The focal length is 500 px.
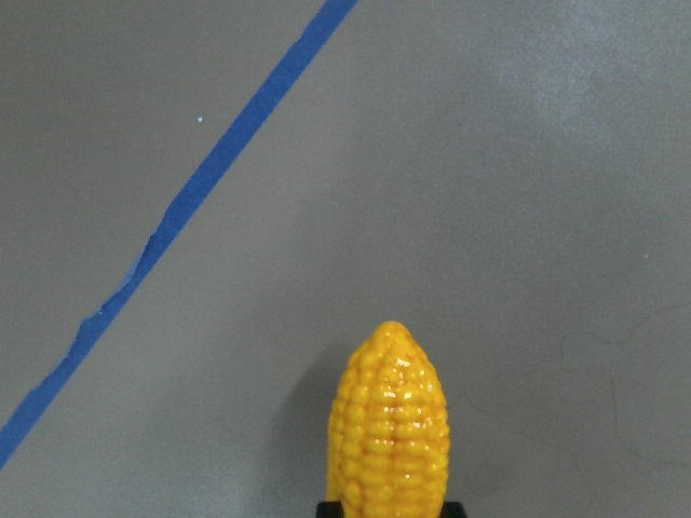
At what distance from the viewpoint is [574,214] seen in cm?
20.0

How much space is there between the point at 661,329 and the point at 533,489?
0.08 meters

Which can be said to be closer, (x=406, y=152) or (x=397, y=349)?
(x=397, y=349)

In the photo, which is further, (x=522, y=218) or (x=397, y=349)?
(x=522, y=218)

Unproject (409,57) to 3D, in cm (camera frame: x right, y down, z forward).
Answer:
(2.6, -8.0, 19.9)

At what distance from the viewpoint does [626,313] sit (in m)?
0.20

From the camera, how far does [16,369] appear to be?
0.21 m

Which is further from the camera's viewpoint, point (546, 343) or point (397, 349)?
point (546, 343)

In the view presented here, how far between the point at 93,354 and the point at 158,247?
53 mm

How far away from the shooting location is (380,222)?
0.20 meters

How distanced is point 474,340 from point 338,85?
117 millimetres

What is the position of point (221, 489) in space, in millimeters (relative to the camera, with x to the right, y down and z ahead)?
(-52, 97, 208)

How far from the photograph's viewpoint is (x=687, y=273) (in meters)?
0.20

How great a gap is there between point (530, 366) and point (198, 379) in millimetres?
137

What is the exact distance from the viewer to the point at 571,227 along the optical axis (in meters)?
0.20

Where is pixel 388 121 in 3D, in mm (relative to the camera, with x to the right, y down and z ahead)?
(17, -55, 200)

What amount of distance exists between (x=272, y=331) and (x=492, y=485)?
11.1cm

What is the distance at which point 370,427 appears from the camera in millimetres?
139

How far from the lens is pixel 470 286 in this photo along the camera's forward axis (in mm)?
202

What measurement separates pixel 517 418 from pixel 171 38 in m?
0.21

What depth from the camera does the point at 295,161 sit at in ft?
0.66
